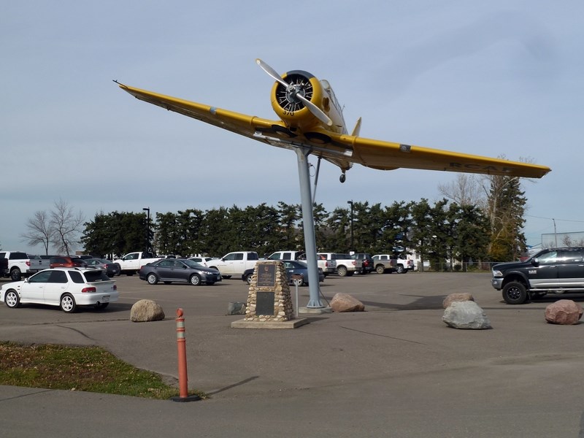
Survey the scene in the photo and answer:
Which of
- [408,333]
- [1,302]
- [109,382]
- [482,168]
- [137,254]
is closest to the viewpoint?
[109,382]

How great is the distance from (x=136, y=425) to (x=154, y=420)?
26cm

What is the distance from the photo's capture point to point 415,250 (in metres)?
60.4

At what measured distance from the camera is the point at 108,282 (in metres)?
20.4

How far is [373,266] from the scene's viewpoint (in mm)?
52719

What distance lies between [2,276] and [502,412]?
115 feet

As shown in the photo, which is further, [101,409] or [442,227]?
[442,227]

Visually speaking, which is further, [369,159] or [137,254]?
[137,254]

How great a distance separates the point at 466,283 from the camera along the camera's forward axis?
35.2m

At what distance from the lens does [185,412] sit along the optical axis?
740cm

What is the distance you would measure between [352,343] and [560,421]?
5.86m

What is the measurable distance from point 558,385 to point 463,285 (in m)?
26.2

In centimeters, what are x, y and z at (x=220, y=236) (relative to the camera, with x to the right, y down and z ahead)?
(-779, 196, 6506)

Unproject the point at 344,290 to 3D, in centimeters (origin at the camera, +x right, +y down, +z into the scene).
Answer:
(266, 362, 3025)

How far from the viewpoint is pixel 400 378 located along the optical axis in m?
9.38

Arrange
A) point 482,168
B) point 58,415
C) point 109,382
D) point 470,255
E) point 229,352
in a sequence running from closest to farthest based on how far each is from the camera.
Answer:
1. point 58,415
2. point 109,382
3. point 229,352
4. point 482,168
5. point 470,255

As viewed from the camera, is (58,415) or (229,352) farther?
(229,352)

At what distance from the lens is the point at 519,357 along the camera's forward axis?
10758 millimetres

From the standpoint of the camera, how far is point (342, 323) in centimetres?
1512

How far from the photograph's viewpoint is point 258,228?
6250 cm

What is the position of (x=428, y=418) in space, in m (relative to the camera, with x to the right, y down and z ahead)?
(1.57, 2.30, 6.85)

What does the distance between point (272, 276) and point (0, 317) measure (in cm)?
943

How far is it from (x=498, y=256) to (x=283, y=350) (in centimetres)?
5480
